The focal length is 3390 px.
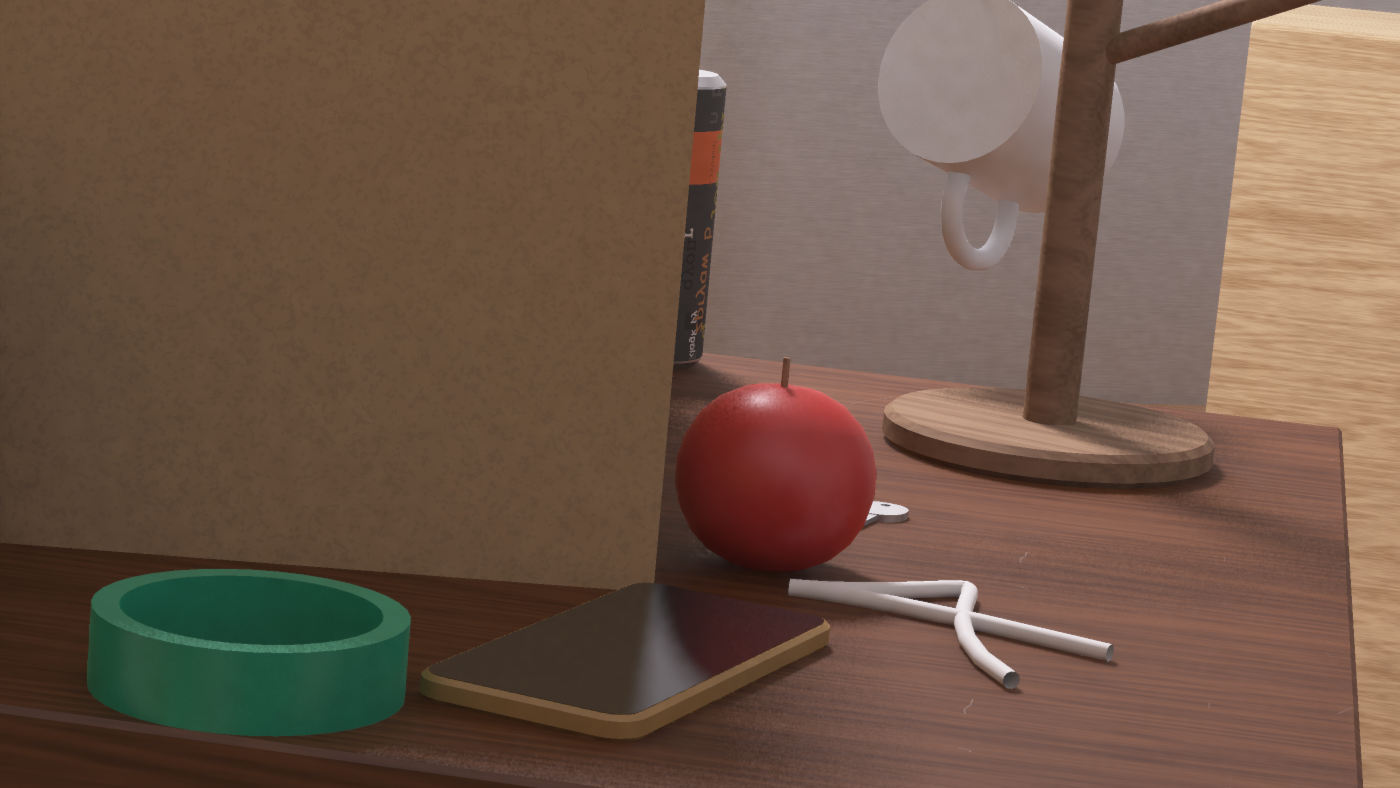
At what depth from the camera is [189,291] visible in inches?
43.85

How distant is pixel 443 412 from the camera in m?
1.125

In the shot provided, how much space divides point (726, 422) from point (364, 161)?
15.5 cm

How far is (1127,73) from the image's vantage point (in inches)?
191.87

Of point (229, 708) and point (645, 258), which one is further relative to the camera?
point (645, 258)

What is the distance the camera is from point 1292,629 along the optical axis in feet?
3.829

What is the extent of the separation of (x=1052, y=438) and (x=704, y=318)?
22.0 centimetres

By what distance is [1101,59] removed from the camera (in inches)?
54.81

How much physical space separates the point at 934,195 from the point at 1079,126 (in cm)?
342.2

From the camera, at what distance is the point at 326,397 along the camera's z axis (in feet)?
3.682

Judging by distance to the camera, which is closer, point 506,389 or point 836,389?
point 506,389

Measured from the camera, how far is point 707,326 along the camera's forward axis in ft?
15.530

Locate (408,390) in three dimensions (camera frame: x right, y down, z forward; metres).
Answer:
(-0.096, -0.001, 1.123)

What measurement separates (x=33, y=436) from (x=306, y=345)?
3.75 inches

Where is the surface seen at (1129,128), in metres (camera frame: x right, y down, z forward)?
(0.619, -0.383, 4.893)

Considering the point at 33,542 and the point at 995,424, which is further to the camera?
the point at 995,424

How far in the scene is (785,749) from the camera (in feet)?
3.194
